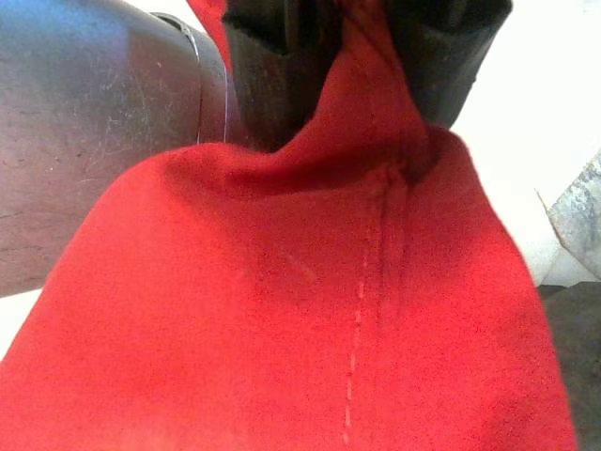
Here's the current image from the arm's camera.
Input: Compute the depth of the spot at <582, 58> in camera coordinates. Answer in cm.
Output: Maybe 57.5 centimeters.
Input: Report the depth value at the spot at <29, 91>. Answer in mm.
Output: Roughly 89 millimeters from the viewpoint.
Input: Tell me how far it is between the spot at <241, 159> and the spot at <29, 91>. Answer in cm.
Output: approx 6.4 centimeters
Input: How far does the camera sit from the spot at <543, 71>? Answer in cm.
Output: Estimated at 58.0 centimeters.
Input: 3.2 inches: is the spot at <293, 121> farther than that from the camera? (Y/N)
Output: N.
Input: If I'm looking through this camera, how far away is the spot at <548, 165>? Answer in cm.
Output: Looks like 60.2 centimeters.
